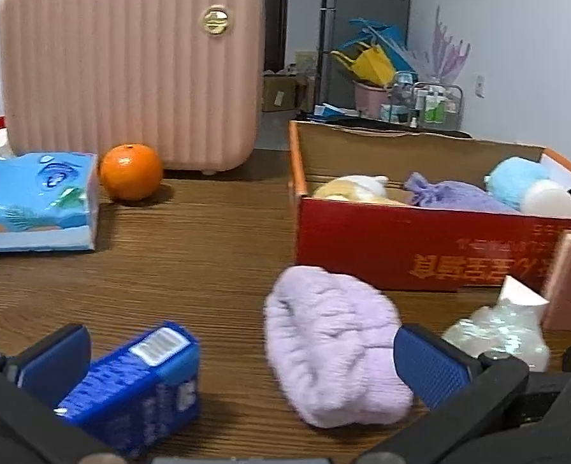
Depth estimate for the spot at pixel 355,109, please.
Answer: It's about 296.1 cm away.
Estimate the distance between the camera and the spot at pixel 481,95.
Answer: Roughly 182.1 cm.
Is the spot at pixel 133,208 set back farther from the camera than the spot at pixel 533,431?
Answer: yes
